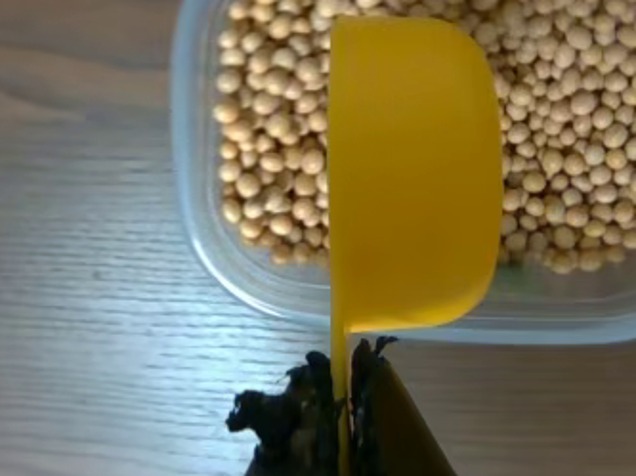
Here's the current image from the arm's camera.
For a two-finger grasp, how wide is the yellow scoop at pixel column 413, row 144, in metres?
It's about 0.029 m across.
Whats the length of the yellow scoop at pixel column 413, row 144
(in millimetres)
Roughly 53 mm.
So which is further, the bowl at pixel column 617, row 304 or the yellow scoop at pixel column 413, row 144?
Looks like the bowl.
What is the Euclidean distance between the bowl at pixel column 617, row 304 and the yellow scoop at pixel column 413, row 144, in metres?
Looks like 0.119 m.
